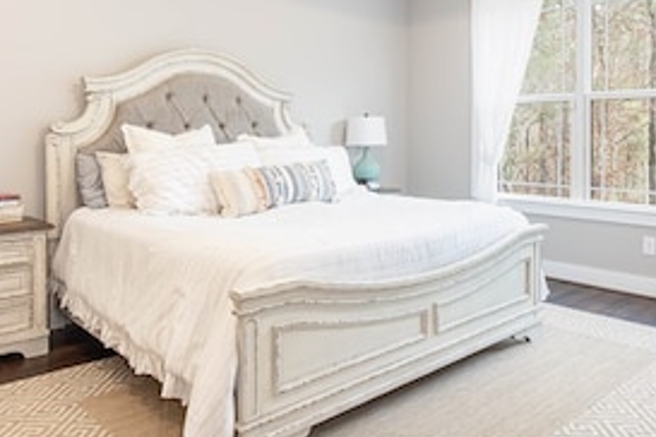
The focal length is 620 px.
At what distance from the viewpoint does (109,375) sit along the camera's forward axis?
3123mm

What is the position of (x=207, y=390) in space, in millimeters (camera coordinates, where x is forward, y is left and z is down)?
(2148, 387, 547)

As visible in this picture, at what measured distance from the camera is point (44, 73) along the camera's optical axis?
3.59 metres

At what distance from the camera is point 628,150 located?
431cm

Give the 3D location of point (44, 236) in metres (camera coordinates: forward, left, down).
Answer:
(3.27, 1.44, 0.07)

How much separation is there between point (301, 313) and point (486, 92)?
326 cm

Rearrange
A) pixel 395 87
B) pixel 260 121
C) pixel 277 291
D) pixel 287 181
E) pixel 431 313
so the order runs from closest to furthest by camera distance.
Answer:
1. pixel 277 291
2. pixel 431 313
3. pixel 287 181
4. pixel 260 121
5. pixel 395 87

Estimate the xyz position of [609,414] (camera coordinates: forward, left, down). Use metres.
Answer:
(2.62, -1.17, 0.79)

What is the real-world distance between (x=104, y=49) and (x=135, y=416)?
2.23 meters

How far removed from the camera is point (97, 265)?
10.2 ft

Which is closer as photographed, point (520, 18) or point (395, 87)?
point (520, 18)

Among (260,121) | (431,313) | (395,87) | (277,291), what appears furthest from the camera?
(395,87)

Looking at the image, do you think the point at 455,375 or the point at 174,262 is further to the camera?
the point at 455,375

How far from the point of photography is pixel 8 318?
324cm

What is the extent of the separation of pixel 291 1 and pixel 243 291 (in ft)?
10.5

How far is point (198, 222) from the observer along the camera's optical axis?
3061 mm

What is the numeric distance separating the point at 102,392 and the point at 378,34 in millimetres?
3692

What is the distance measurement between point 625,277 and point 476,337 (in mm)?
1866

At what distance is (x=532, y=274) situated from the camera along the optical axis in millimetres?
3392

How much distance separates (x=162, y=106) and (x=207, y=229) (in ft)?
4.87

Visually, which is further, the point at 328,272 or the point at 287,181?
the point at 287,181

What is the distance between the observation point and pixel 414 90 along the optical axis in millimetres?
5577

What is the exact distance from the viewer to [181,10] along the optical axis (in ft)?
13.4
